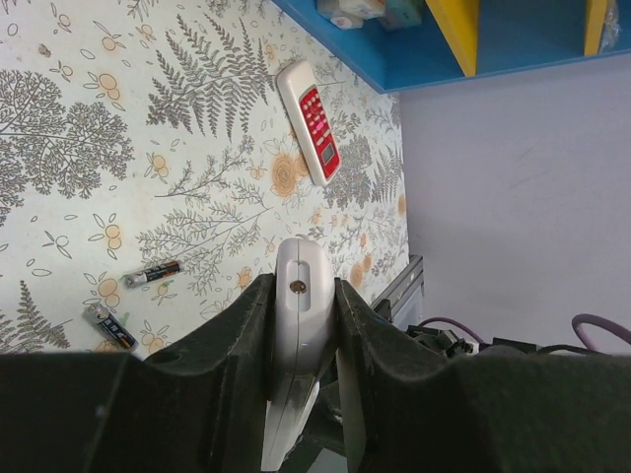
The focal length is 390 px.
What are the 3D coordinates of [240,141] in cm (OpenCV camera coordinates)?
(-6.1, -8.9, 34.8)

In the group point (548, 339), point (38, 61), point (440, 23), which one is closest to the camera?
point (38, 61)

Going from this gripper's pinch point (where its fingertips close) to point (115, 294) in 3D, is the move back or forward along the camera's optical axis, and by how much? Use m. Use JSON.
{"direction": "forward", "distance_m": 0.106}

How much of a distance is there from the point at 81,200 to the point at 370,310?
8.12 inches

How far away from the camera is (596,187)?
1.998 ft

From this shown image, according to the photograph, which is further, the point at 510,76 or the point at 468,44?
the point at 510,76

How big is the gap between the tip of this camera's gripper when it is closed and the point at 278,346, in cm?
3.9

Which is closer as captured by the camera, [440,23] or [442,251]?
[440,23]

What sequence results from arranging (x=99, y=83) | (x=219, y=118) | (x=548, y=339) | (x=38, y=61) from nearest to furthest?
(x=38, y=61) < (x=99, y=83) < (x=219, y=118) < (x=548, y=339)

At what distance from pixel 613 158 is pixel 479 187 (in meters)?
0.197

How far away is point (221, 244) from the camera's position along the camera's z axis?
33.6 cm

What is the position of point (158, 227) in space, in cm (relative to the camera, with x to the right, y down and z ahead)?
(-10.9, -0.9, 28.1)

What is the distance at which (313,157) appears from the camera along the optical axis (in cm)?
42.8

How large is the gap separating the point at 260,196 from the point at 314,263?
0.261 meters

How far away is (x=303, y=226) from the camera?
44.3 centimetres

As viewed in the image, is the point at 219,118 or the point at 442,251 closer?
the point at 219,118

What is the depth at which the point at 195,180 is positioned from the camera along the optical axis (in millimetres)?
308

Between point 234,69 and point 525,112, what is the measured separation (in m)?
0.519

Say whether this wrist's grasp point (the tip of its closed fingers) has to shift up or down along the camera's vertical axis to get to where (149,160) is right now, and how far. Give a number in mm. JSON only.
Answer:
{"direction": "up", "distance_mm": 75}

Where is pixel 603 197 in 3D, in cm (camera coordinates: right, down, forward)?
(47.1, -6.8, 60.8)

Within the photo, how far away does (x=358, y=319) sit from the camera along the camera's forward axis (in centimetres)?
9.8

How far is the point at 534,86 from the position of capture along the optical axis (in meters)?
0.614

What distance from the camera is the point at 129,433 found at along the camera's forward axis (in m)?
0.035

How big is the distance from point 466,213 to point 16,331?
703mm

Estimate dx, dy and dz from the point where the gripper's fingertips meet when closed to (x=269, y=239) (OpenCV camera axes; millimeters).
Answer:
(-37, -18, 242)

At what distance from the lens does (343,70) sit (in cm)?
50.5

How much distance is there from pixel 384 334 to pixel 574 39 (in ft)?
1.779
